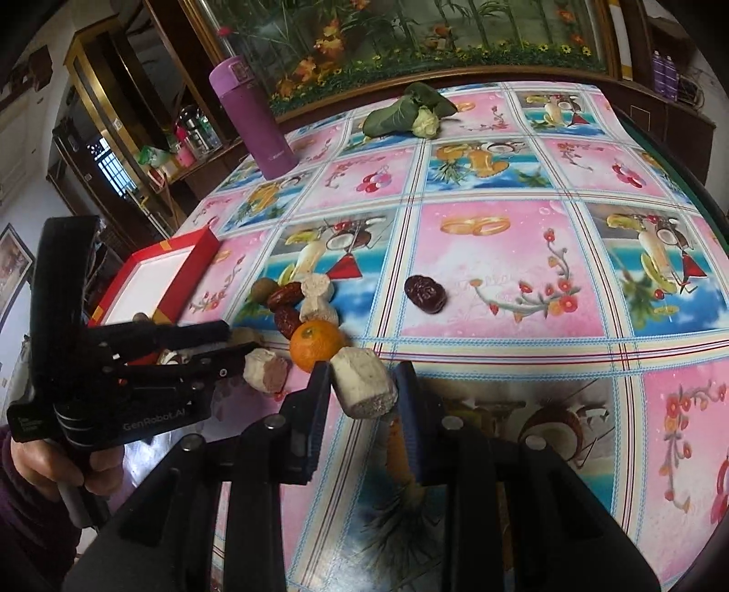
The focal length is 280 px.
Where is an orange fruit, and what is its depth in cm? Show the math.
Location: (317, 340)
Edges: (294, 362), (333, 324)
Span in pixels = √((333 − 294)² + (362 − 324)²) = 54 px
Real span ≈ 3.0 cm
Distance = focal length × real span ÷ span in pixels = 280 × 3.0 ÷ 54 = 15.6 cm
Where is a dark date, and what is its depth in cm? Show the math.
Location: (423, 290)
Edges: (416, 305), (434, 280)
Span in pixels = √((434 − 416)² + (305 − 280)²) = 31 px
Real span ≈ 1.7 cm
Distance = focal length × real span ÷ span in pixels = 280 × 1.7 ÷ 31 = 15.4 cm
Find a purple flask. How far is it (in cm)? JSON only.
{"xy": [233, 83], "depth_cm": 27.7}
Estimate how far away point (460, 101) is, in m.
0.337
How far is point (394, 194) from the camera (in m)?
0.249
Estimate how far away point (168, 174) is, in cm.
144.1
